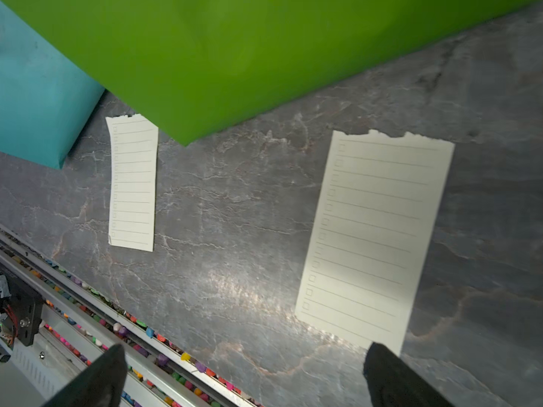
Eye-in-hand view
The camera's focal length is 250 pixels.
tool tip to the lined receipt at x=383, y=178 (inches) = 5
pre-approach end effector alignment for the teal bag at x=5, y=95 (inches) = left 9, up 3
gripper advance to level with the teal bag (inches) = 8
